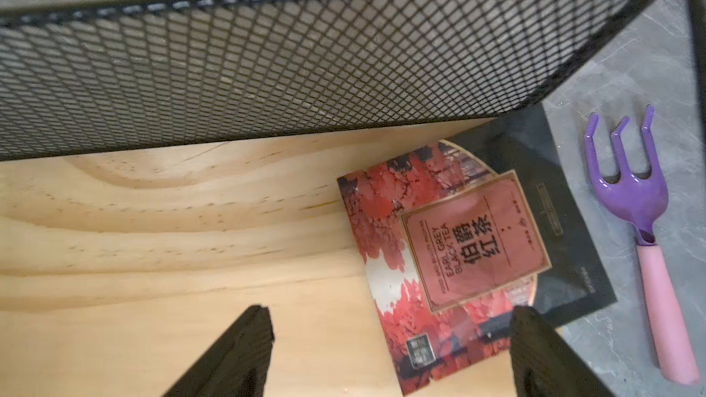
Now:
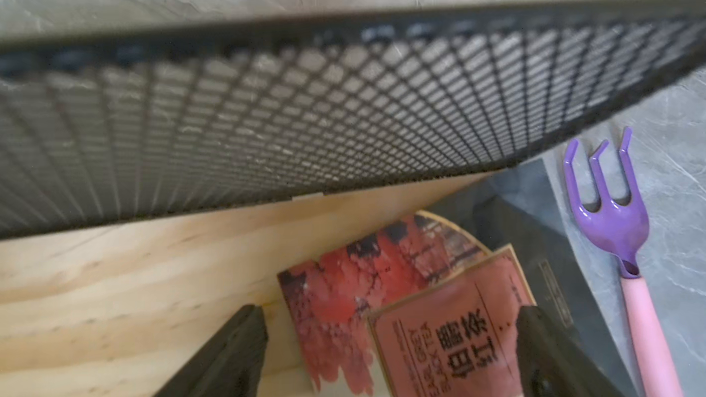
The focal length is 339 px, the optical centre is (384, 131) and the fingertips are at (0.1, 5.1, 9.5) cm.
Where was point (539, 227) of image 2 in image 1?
[539, 159]
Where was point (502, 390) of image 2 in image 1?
[502, 274]
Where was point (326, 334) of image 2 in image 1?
[370, 225]
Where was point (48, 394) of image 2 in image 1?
[186, 249]
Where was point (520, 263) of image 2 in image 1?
[521, 184]
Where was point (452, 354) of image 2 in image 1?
[464, 246]
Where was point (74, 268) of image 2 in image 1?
[199, 169]
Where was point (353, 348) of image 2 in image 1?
[390, 237]
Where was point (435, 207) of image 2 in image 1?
[454, 138]
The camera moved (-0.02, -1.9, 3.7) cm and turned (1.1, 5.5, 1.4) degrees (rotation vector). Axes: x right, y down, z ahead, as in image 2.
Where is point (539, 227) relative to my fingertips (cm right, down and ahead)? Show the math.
In image 1: (539, 159)
Lens distortion: small
Without the rotation = (539, 159) rotated by (-1.1, -5.5, -1.4) degrees = (502, 161)
Shift in y = 161 − 227 = -66 px
Pixels from centre = 161 − 131 = 30 px
Depth = (focal length × move down − pixels from centre × move ahead) ÷ shift = (339 × (-1.9) − 30 × 3.7) ÷ (-66) = (-644.1 − 111) ÷ (-66) = -755.1 ÷ (-66) = 11.4 cm
Right of the camera ≈ 5.2 cm
Down from the camera ≈ 3.0 cm
Offset = (right, down, depth) − fingertips = (5.2, 3.0, 11.4) − (0.1, 5.1, 9.5) = (5.1, -2.1, 1.9) cm
Between the fingers? no
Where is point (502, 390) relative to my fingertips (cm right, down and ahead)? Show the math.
In image 1: (502, 274)
Lens distortion: small
Without the rotation = (502, 274) rotated by (-1.1, -5.5, -1.4) degrees = (471, 275)
Shift in y = 275 − 390 = -115 px
Pixels from centre = 275 − 131 = 144 px
Depth = (focal length × move down − pixels from centre × move ahead) ÷ shift = (339 × (-1.9) − 144 × 3.7) ÷ (-115) = (-644.1 − 532.8) ÷ (-115) = -1176.9 ÷ (-115) = 10.2 cm
Right of the camera ≈ 3.6 cm
Down from the camera ≈ 7.3 cm
Offset = (right, down, depth) − fingertips = (3.6, 7.3, 10.2) − (0.1, 5.1, 9.5) = (3.5, 2.2, 0.7) cm
Between the fingers? no
